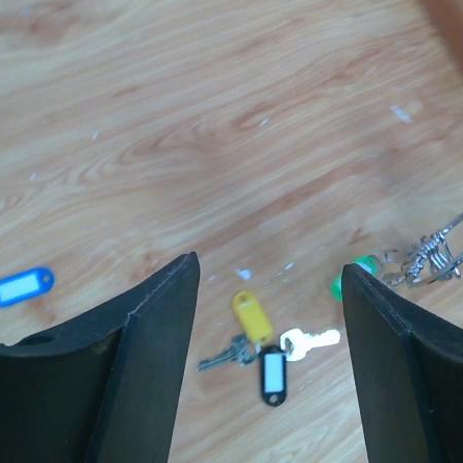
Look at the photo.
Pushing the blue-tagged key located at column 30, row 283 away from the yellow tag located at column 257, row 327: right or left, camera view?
Left.

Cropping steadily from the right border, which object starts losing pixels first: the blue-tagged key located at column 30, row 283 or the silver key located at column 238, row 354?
The silver key.

